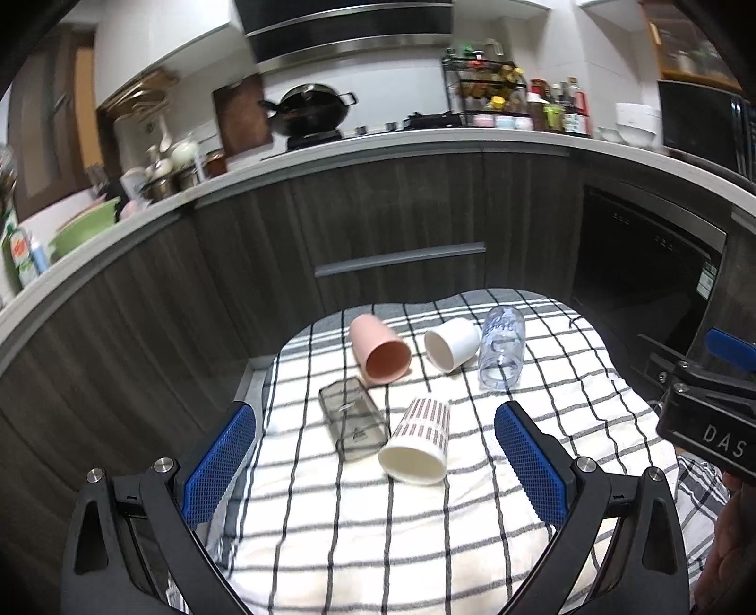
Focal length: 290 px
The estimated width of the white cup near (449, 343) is 9.0 centimetres.
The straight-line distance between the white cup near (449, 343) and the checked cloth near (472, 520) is 23.4 centimetres.
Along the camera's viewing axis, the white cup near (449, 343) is 39.1 centimetres out.
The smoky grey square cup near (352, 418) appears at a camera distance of 32.4 centimetres.
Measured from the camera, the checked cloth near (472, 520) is 23.9 centimetres away.
